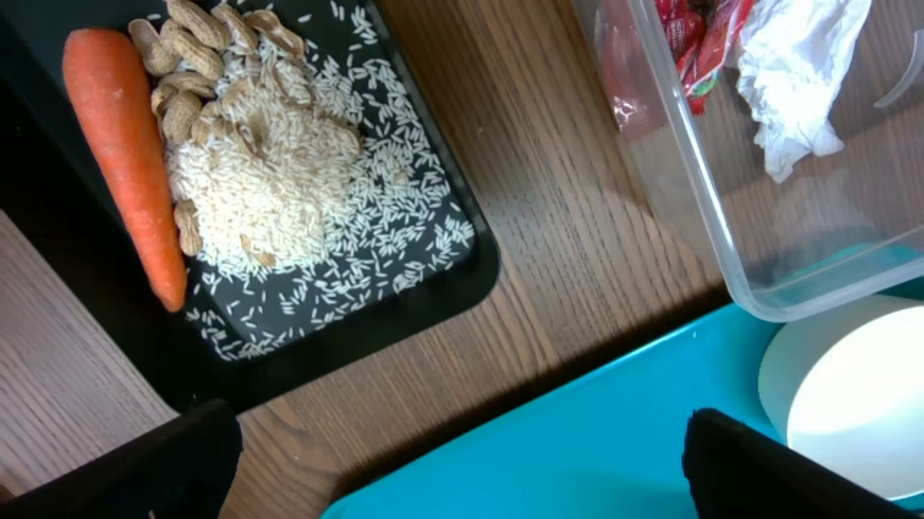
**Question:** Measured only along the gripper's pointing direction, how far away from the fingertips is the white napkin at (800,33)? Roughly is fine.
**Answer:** Roughly 16 cm.

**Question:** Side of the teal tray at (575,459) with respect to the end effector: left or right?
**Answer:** Right.

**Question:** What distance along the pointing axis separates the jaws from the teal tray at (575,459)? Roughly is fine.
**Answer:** Roughly 15 cm.

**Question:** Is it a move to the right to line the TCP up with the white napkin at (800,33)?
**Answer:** Yes.

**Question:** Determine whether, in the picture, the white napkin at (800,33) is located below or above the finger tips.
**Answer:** Above.

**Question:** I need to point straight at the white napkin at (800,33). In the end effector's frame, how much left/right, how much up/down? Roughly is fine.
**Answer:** Right: 15 cm, up: 7 cm.

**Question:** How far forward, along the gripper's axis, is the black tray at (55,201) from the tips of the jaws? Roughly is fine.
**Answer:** Roughly 14 cm.

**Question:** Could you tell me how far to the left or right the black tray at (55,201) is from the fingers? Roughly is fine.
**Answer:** Left: 20 cm.

